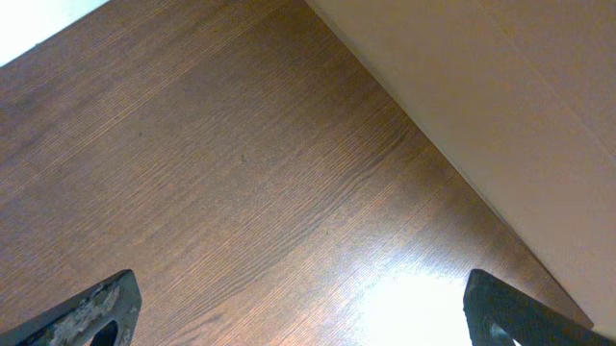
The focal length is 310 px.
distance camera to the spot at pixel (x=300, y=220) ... 42 centimeters
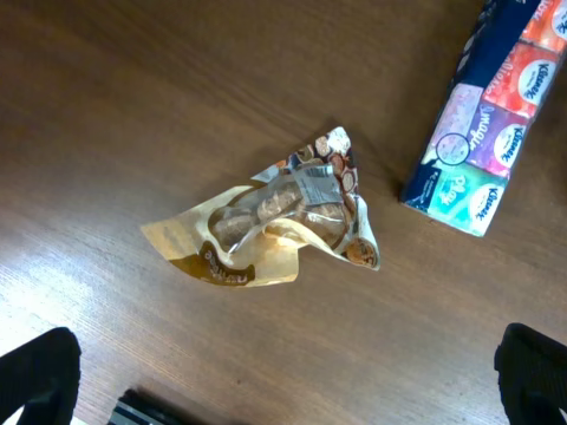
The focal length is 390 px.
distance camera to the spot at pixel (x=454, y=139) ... 31 centimeters
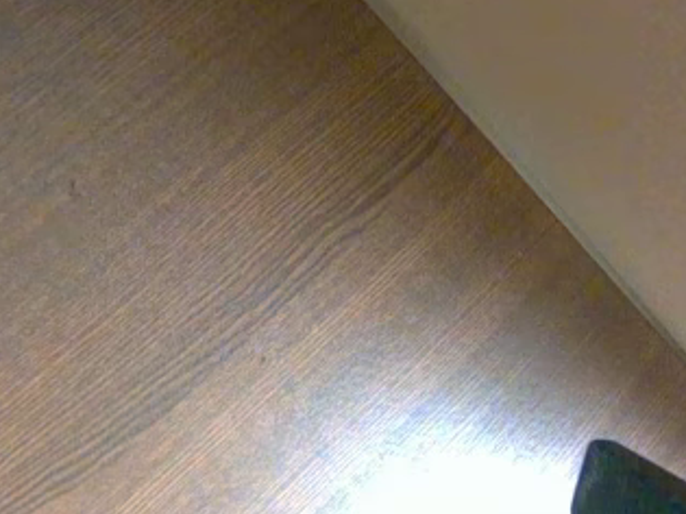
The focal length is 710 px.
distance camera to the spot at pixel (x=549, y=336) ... 48 centimeters
